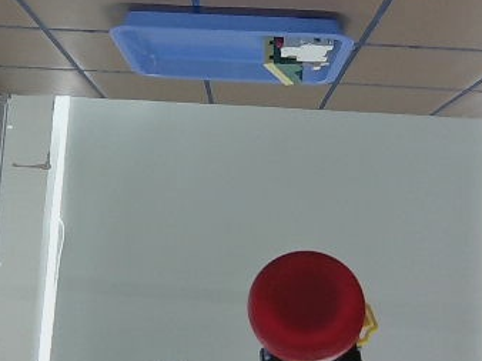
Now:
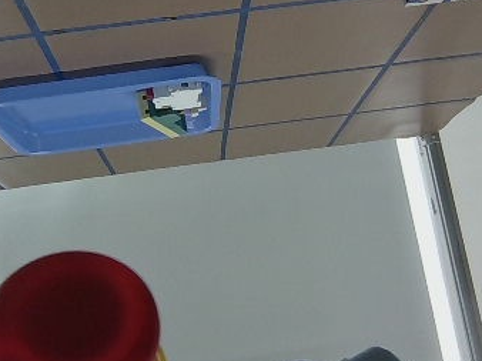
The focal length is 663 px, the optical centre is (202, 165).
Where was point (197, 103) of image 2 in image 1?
[323, 58]
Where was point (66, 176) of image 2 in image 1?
[166, 97]
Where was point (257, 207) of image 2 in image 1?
[332, 155]
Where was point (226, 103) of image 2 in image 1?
[346, 60]
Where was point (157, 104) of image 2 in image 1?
[284, 53]
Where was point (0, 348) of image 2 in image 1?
moved
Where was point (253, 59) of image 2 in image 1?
[389, 25]
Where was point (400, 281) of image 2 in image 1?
[459, 255]
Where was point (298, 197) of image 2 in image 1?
[376, 153]
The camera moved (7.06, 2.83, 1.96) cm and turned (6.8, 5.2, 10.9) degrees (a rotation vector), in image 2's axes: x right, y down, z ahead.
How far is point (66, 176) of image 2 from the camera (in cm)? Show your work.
Same point in image 1: (166, 97)
Lens distortion: small
With the camera's turn undone = (166, 97) rotated by (-6.8, -5.2, -10.9) degrees = (101, 189)
Disparity in x = 101 - 66 = 35 px
Pixels from centre = 101 - 202 = -101 px
Depth = (focal length * move right - pixels from centre * move ahead) / disparity = (663 * 7.06 - (-101) * 1.96) / 35 = (4680.78 - (-197.96)) / 35 = 4878.74 / 35 = 139.4 cm
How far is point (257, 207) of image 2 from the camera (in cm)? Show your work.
Same point in image 1: (332, 155)
Lens distortion: small
With the camera's turn undone = (332, 155) rotated by (-6.8, -5.2, -10.9) degrees = (274, 215)
Disparity in x = 274 - 257 = 17 px
Pixels from centre = 274 - 202 = 72 px
Depth = (focal length * move right - pixels from centre * move ahead) / disparity = (663 * 7.06 - 72 * 1.96) / 17 = (4680.78 - 141.12) / 17 = 4539.66 / 17 = 267.0 cm
